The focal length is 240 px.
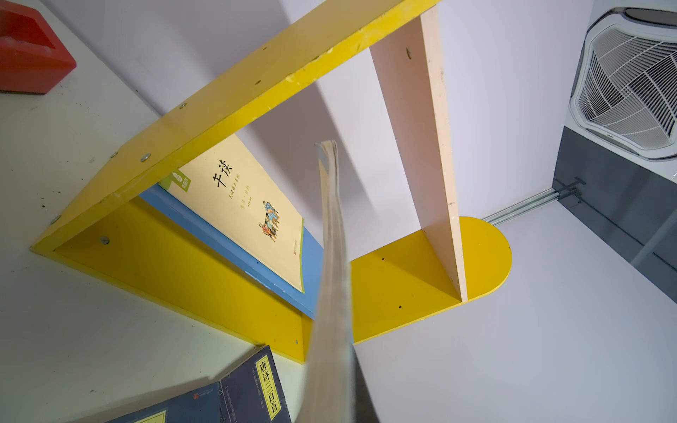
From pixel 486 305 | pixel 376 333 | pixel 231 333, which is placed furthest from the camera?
pixel 486 305

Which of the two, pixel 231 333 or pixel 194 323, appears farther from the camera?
pixel 231 333

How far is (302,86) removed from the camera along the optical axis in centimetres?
17.9

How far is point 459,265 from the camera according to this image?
1.270 feet

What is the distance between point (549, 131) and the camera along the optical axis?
0.734 m

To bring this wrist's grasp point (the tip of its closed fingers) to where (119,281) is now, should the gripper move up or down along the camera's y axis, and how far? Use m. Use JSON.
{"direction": "down", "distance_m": 0.023}

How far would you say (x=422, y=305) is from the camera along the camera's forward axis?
1.696 ft

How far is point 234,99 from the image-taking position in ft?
0.686

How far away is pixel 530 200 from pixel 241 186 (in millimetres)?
1053

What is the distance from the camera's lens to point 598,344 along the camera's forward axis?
65.2cm

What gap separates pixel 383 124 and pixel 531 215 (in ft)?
2.299

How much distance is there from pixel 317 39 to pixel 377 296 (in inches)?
20.08

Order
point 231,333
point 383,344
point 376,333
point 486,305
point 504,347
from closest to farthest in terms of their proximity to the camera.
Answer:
point 231,333 → point 376,333 → point 504,347 → point 486,305 → point 383,344

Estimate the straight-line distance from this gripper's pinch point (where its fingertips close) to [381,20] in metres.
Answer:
0.188

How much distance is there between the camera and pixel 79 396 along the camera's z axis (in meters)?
0.224

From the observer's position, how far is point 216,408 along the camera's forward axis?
331 mm

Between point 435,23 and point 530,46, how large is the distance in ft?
1.978

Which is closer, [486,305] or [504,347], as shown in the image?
[504,347]

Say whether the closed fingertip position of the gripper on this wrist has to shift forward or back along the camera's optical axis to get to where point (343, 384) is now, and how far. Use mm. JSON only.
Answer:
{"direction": "back", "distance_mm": 24}

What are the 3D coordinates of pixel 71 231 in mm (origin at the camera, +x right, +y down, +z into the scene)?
(-256, 13, 229)

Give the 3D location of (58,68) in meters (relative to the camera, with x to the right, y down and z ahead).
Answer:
(-0.310, -0.156, 0.265)

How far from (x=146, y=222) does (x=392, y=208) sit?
0.682 m

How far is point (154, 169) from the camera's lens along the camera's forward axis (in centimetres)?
20.0

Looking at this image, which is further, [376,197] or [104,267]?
[376,197]

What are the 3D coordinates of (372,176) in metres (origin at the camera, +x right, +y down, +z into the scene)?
(0.109, -0.114, 0.719)

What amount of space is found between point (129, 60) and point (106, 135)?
6.70 inches

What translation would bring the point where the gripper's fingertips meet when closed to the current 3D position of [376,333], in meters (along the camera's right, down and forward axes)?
(0.089, 0.196, 0.436)
